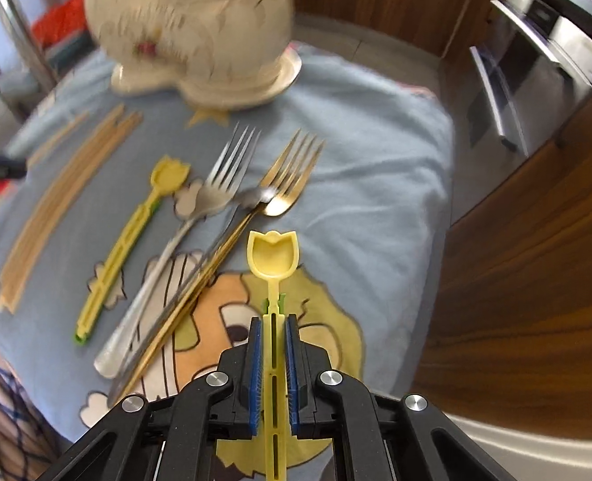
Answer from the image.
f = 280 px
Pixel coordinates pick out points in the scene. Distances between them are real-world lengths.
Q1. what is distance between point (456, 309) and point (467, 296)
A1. 3.9 cm

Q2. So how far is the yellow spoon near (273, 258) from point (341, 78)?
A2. 18.0 cm

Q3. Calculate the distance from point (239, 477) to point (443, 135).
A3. 29.4 cm

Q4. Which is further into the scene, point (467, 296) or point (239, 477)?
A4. Point (467, 296)

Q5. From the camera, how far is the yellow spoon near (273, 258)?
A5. 13.6 cm

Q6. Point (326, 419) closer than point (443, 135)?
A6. Yes

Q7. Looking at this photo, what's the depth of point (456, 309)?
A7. 46.8 cm

